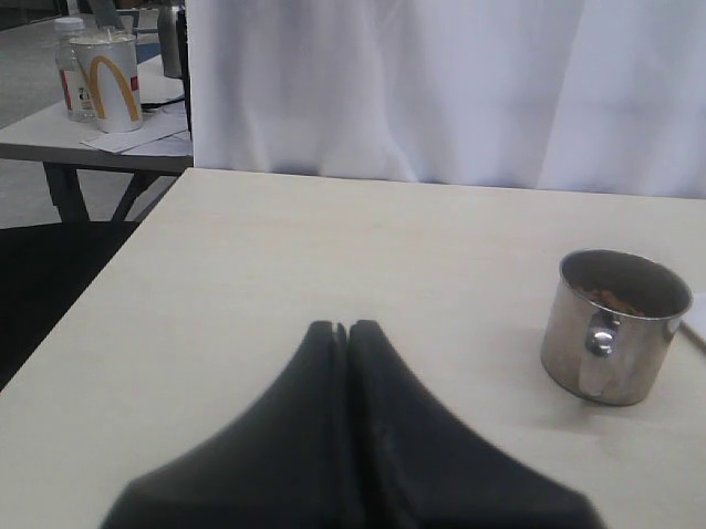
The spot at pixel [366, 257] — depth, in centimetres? 53.3cm
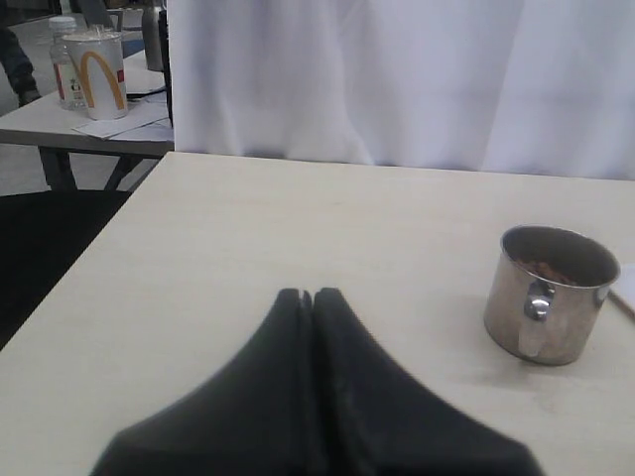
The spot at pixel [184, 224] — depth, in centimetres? 53.6cm
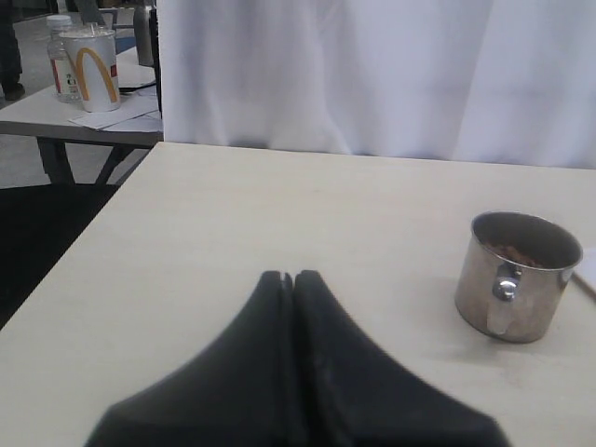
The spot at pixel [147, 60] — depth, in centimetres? 116.6cm
